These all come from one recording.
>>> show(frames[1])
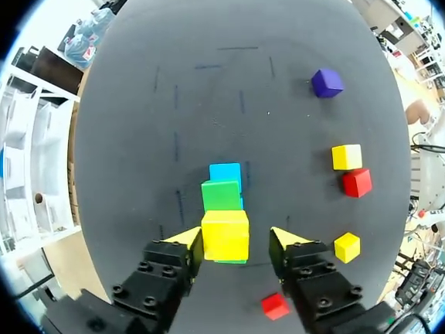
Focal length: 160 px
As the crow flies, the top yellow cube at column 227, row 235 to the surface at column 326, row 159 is 6.5 in.
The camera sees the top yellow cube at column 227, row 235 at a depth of 4.0 in.
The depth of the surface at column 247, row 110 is 7.4 in.
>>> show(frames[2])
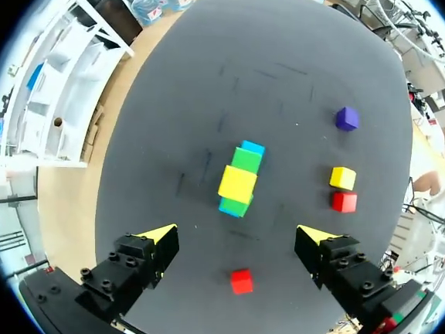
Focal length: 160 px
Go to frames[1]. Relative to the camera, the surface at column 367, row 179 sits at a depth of 5.9 in.
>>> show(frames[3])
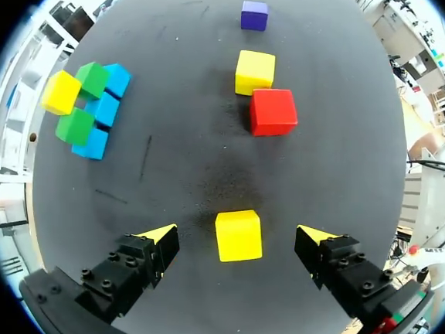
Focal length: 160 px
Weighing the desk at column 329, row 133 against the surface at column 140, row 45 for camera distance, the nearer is the desk at column 329, row 133.
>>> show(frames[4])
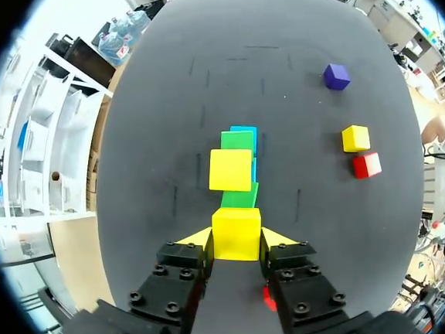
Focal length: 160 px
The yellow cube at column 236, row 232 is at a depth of 3.9 in.
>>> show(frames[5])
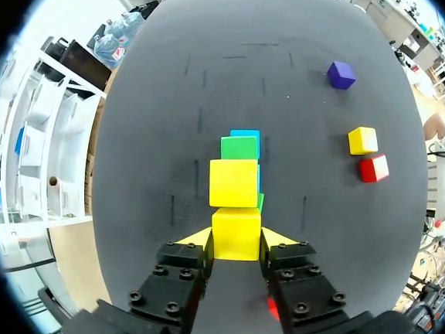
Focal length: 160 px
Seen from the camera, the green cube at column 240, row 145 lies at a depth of 5.3 in.
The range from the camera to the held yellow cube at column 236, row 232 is 3.8 in.
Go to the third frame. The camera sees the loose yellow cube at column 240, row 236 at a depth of 3.9 in.
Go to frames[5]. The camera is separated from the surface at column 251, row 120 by 7.7 in.
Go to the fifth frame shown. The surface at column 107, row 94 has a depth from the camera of 9.9 in.
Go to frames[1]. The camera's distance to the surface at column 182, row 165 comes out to 7.6 in.
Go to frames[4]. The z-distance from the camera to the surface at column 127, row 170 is 9.3 in.
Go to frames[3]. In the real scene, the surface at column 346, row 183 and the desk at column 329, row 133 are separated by 2.0 in, point to point.
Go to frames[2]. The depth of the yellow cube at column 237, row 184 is 6.2 in.
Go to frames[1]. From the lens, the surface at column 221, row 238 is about 4.0 in away.
